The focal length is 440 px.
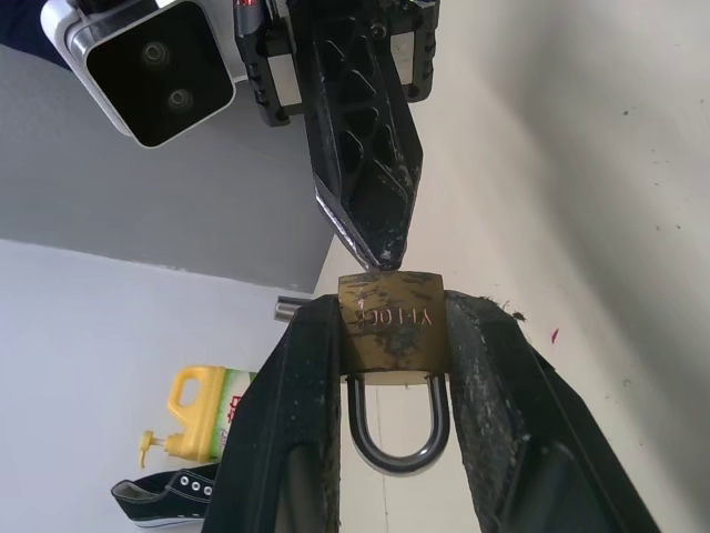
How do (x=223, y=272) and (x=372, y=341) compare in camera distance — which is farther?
(x=223, y=272)

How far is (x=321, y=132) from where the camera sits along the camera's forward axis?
110 millimetres

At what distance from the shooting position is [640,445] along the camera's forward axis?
5.10 inches

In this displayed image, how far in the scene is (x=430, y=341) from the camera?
93 mm

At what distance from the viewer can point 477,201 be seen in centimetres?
27.4

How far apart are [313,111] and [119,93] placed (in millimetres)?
73

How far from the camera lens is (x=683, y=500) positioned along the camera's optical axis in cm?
11.3

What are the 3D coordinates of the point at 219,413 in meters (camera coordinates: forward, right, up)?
(0.593, -0.185, -0.198)

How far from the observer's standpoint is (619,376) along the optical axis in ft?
0.470

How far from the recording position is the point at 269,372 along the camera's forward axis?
2.90 inches

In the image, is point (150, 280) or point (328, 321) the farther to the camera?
point (150, 280)

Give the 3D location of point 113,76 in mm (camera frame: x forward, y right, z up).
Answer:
(137, -77, 61)

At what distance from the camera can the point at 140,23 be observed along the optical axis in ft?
0.437

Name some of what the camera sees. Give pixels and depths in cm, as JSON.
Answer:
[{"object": "brass padlock", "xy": [391, 324], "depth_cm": 9.3}]

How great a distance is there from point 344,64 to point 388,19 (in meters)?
0.025

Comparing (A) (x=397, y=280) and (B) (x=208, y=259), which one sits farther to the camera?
(B) (x=208, y=259)

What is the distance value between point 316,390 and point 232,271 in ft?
3.007

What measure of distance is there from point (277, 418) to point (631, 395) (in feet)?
0.409
